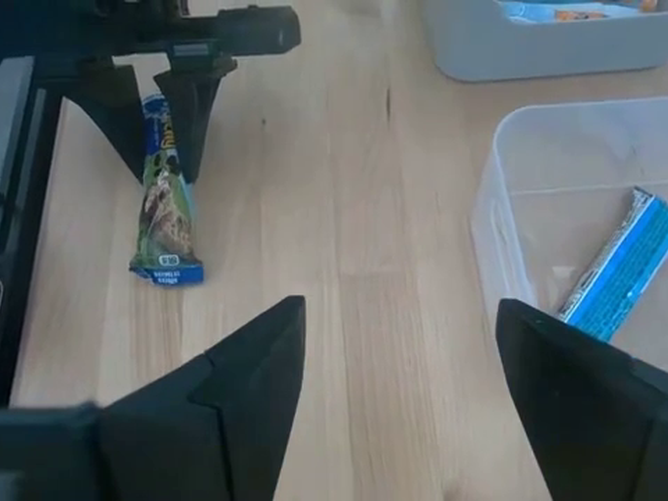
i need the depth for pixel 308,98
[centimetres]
32.3
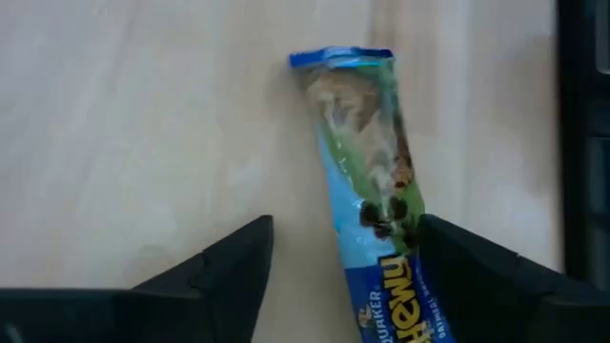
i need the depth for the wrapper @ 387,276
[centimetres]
10.1
